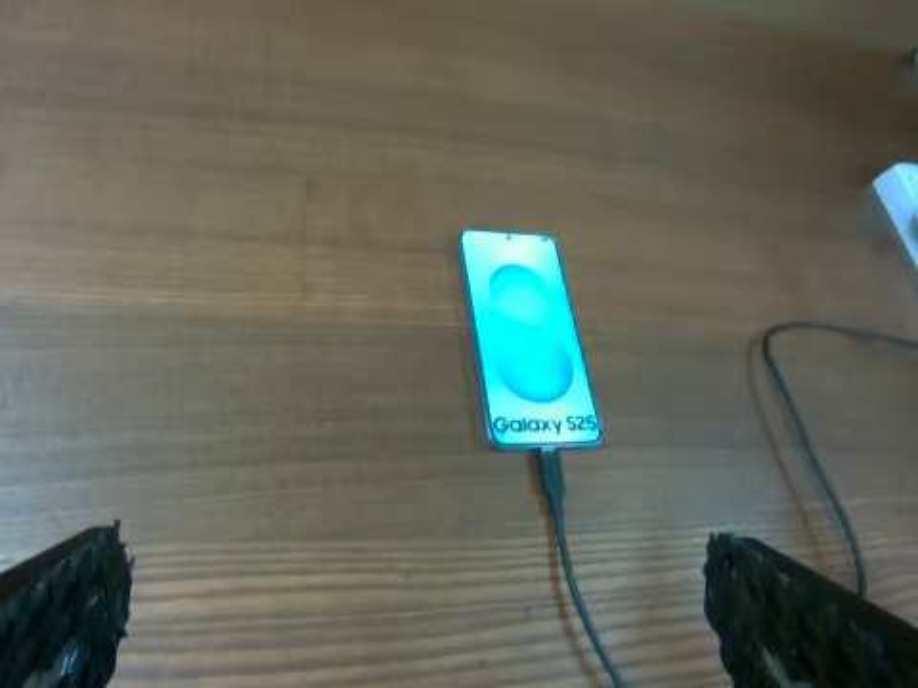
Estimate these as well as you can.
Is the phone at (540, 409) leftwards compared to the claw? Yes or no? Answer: no
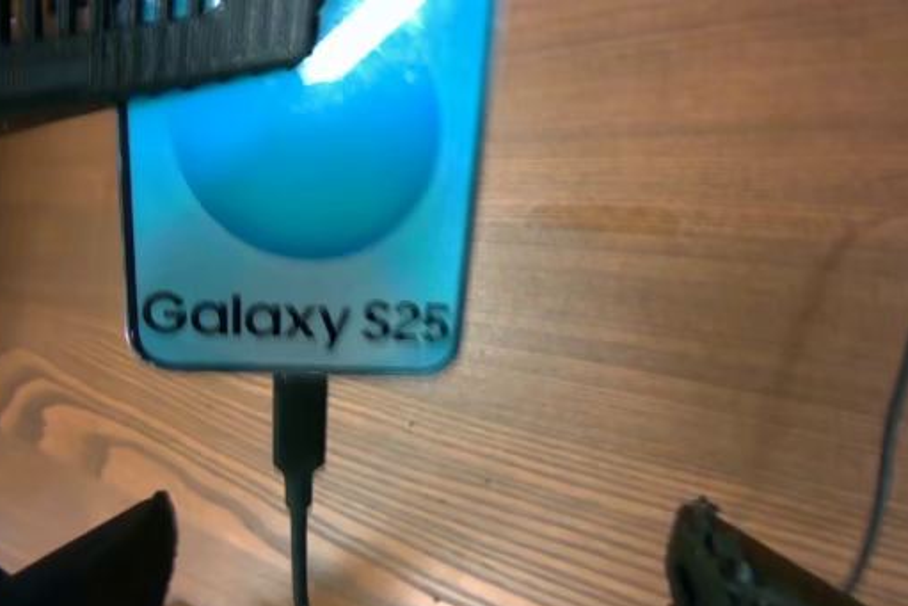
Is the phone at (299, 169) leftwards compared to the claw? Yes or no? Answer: yes
